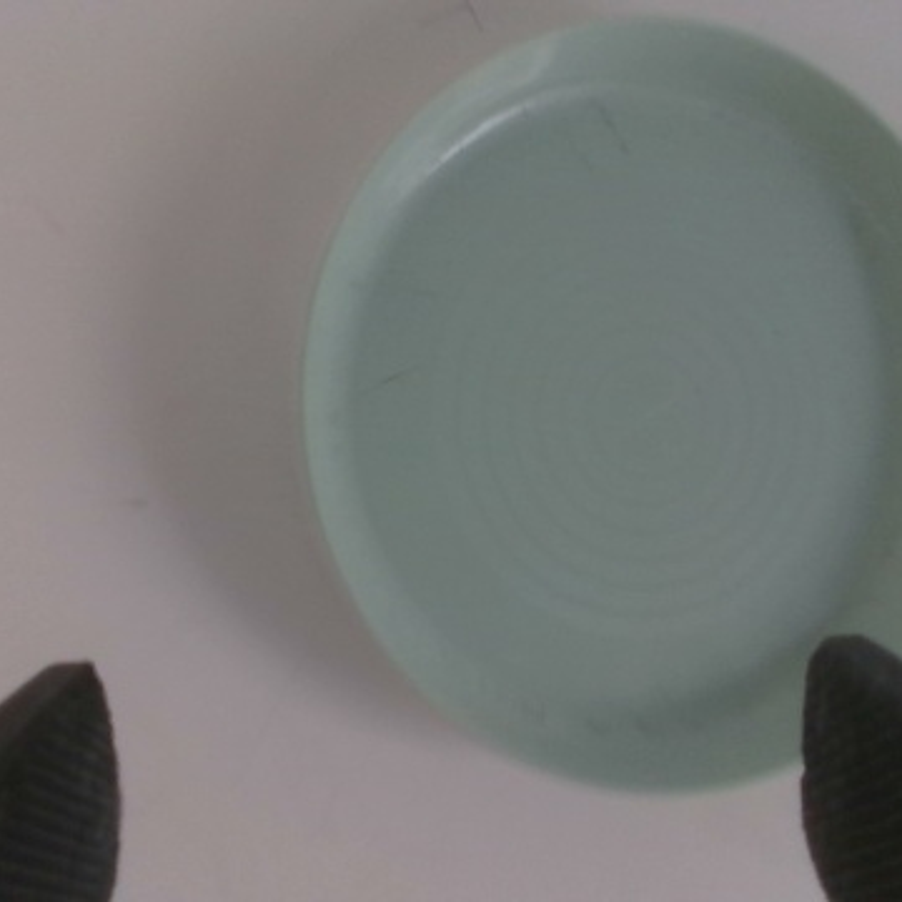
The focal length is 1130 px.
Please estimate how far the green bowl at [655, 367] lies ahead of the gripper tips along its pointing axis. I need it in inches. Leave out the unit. 7.2
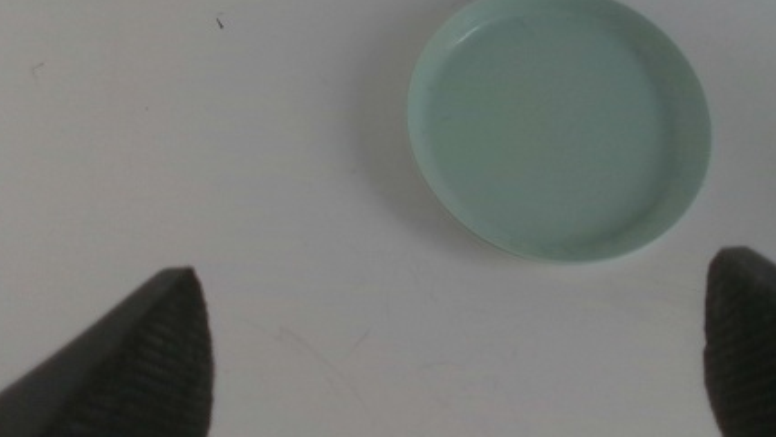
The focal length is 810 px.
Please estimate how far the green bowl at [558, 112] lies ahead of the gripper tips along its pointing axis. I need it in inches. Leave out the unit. 15.5
